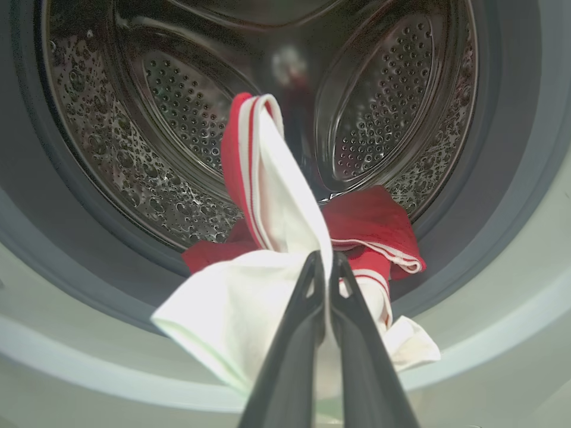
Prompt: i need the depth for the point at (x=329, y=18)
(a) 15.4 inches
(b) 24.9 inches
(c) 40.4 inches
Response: a

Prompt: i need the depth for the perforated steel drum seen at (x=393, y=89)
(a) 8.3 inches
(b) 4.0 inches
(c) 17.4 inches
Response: c

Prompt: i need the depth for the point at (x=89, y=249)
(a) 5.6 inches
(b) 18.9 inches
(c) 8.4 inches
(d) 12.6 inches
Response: c

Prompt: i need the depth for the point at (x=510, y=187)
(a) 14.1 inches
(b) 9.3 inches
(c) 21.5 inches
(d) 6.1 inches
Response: d

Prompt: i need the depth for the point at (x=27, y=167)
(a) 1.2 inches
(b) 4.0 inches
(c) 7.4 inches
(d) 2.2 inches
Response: c

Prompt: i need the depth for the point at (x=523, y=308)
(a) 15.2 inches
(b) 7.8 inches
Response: b

